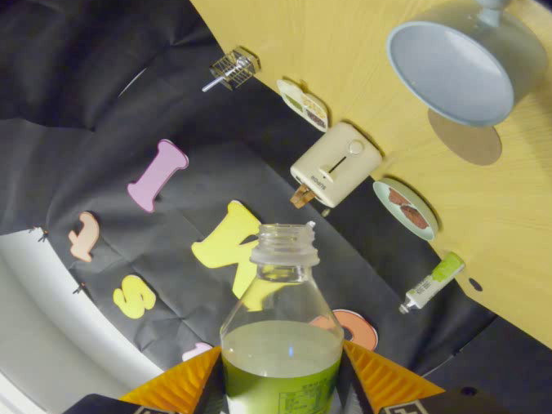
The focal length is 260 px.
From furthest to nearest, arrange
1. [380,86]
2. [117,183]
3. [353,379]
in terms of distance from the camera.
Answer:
1. [117,183]
2. [380,86]
3. [353,379]

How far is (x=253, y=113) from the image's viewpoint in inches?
32.54

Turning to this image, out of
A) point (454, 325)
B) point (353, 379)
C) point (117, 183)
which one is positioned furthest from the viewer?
point (117, 183)

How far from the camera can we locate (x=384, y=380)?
76 millimetres

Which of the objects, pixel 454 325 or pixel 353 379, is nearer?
pixel 353 379

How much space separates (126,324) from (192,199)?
2.989 ft

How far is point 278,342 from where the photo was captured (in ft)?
0.30

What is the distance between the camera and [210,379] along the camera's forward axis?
0.09 meters

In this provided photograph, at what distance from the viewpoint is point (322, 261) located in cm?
84.0

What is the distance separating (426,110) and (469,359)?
953mm

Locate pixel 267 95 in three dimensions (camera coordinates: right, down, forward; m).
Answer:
(-0.030, -0.429, 0.808)

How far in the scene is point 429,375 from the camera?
0.67 m

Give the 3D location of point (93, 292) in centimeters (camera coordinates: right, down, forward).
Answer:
(-102.8, 50.9, 112.6)

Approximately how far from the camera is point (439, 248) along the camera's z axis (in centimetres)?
72.0

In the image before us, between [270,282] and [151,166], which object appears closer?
[270,282]

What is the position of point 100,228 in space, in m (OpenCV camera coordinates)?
(-0.820, 0.088, 1.029)

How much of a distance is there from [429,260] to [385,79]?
693 millimetres

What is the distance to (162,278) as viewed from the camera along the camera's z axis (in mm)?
1002

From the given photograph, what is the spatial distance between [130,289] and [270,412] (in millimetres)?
1240

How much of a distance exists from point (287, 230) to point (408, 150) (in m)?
0.47

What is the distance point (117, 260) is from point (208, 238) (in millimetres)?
529

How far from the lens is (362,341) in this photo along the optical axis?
2.723 ft

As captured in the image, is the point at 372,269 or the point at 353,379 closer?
the point at 353,379
